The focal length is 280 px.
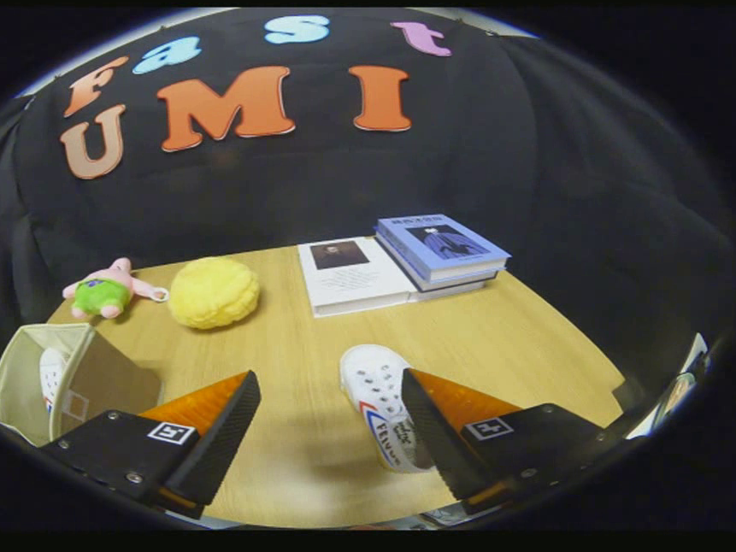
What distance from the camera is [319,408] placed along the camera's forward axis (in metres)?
0.283

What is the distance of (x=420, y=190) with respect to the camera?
0.799 metres

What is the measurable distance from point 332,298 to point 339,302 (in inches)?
0.56

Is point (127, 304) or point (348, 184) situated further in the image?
point (348, 184)

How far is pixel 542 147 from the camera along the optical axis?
80.8 centimetres

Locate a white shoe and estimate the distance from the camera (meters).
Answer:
(379,398), 0.243 meters

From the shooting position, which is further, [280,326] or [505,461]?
[280,326]

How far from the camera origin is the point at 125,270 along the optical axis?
1.541ft

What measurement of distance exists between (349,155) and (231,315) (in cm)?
56.3

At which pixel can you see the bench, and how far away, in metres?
(304,363), 0.347 metres

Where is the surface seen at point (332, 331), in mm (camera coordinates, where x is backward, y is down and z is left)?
(-411, 95, 53)

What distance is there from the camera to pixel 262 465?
0.204 meters

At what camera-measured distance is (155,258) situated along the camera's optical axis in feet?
2.207

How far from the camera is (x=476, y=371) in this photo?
340 millimetres

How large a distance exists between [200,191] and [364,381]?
0.685 metres

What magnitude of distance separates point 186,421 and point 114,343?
447mm

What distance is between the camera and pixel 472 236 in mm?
571

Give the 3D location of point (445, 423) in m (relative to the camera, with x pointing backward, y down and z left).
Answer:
(-0.090, 0.063, -0.032)

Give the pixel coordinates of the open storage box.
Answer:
(61,379)

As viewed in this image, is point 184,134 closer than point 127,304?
No
